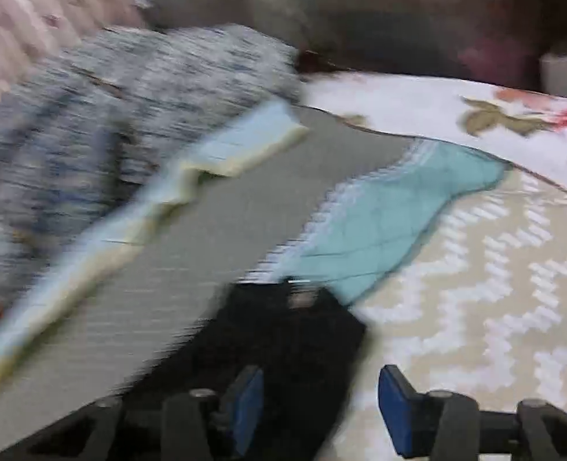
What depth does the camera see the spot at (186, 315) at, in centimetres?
Approx. 32.7 centimetres
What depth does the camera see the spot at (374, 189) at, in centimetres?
Approx. 32.9 centimetres
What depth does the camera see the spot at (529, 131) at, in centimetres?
Approx. 30.7 centimetres
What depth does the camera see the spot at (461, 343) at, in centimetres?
Approx. 20.7 centimetres
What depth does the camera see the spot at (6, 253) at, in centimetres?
Approx. 44.4 centimetres
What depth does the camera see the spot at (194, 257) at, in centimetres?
Approx. 37.5 centimetres
